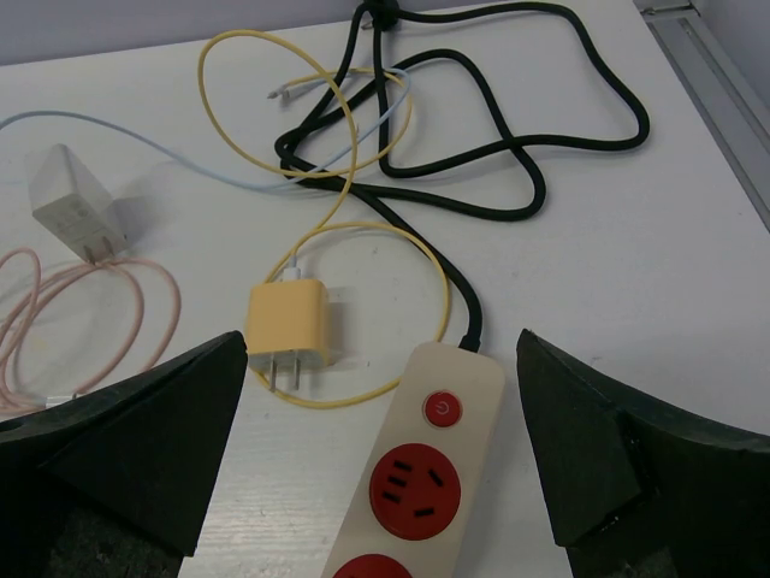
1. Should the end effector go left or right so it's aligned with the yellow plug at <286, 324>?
Left.
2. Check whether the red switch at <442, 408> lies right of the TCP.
Yes.
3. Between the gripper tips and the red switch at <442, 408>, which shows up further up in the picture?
The gripper tips.
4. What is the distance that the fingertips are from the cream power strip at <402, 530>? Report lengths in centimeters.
8.3 cm.
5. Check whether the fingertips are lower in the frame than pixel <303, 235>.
Yes.
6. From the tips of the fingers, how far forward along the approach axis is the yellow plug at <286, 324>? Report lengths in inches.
2.3 in.
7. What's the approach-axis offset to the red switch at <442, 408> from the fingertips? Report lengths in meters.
0.011 m.
